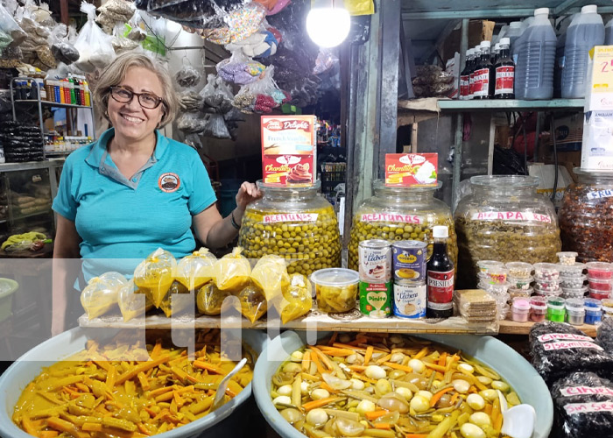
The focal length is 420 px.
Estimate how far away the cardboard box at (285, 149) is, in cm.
140.2
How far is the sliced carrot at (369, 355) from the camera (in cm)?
124.7
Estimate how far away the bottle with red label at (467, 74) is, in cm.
189.6
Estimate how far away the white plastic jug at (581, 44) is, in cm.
163.4
